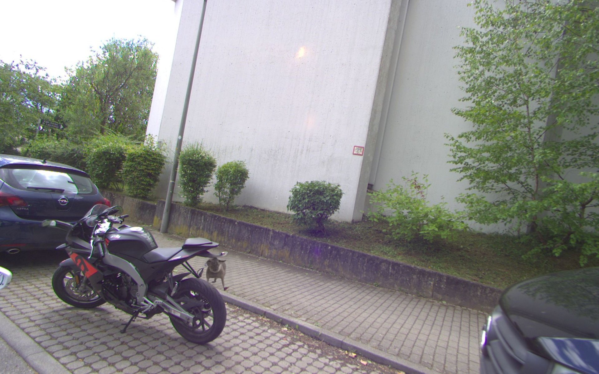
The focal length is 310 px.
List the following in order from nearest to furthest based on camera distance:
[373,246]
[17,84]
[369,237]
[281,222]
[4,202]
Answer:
1. [4,202]
2. [373,246]
3. [369,237]
4. [281,222]
5. [17,84]

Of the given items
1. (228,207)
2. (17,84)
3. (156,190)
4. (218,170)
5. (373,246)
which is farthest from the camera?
(17,84)

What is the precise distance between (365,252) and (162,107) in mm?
8585

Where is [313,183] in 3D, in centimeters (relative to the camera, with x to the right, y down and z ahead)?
(26, -25, 649)

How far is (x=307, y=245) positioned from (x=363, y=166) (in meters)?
2.51

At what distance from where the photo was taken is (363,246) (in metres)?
6.25

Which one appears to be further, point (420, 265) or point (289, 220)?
point (289, 220)

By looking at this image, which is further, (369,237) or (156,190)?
(156,190)

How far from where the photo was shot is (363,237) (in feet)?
22.1

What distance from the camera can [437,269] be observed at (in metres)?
5.42

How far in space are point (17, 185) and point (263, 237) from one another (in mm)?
4090

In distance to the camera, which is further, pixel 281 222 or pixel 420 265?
pixel 281 222

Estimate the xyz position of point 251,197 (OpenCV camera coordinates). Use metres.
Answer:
(-1.39, 0.06, 8.70)

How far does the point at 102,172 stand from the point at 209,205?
3.71m

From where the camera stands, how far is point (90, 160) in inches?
386

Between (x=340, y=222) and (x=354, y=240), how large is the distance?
3.37ft

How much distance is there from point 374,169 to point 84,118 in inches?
571

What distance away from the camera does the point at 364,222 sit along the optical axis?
7559 millimetres

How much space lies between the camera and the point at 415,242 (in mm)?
6456

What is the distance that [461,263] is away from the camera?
572 centimetres

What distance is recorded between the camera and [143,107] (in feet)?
51.8

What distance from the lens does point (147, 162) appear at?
9052 millimetres

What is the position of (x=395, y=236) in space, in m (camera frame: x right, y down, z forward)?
(2.03, 0.85, 6.64)
